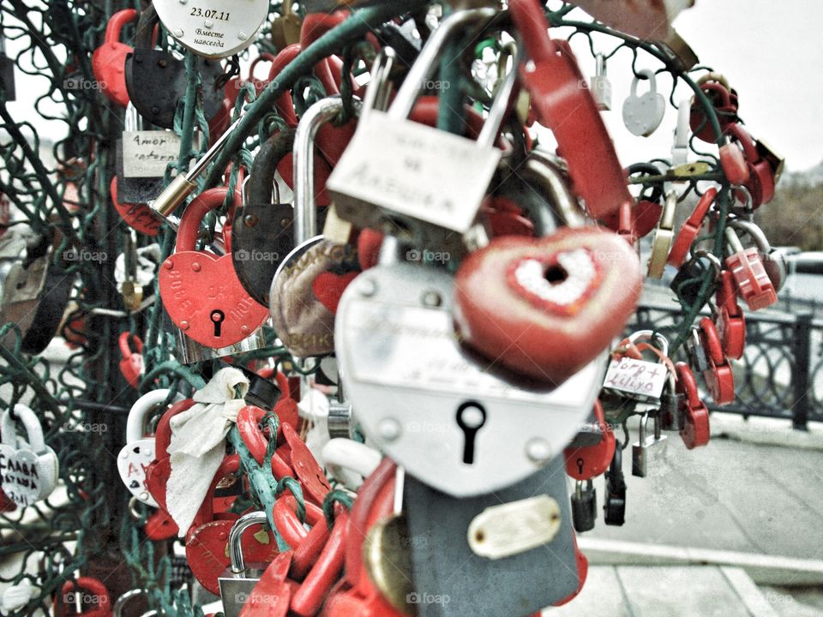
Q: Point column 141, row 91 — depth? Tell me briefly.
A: About 645 millimetres.
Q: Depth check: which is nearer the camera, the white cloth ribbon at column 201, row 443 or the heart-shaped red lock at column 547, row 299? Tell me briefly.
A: The heart-shaped red lock, it seems.
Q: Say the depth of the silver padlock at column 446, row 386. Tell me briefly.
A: 288 millimetres.
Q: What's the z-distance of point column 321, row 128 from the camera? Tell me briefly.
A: That's 364 millimetres.
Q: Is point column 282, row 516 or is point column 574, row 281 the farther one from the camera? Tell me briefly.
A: Point column 282, row 516, by depth.
